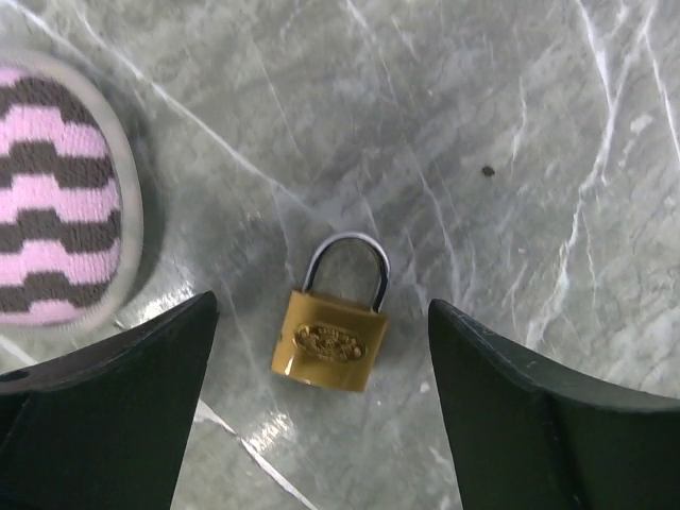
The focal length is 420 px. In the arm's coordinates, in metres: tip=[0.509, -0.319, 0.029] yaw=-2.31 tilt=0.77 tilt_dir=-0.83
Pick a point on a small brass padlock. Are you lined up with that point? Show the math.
Small brass padlock: at (332, 335)
Going straight down, the gripper lands at: (322, 307)
Gap right in the image ~ 0.004 m
Gap up in the image ~ -0.009 m
Image right, in the arm's axes = (cos(yaw), sin(yaw)) = (cos(-2.31), sin(-2.31)) = (-0.674, -0.739)
Image up, in the arm's axes = (-sin(yaw), cos(yaw)) = (0.739, -0.674)
Move = gap right * image right + gap up * image up = 0.004 * (-0.674, -0.739) + (-0.009) * (0.739, -0.674) = (-0.009, 0.003) m
Goal = tip + move = (0.509, -0.319) + (-0.009, 0.003) = (0.500, -0.316) m
Distance to move = sqrt((-0.009)**2 + 0.003**2) = 0.009 m
Lined up (within 0.02 m)? 0.009 < 0.02, so yes
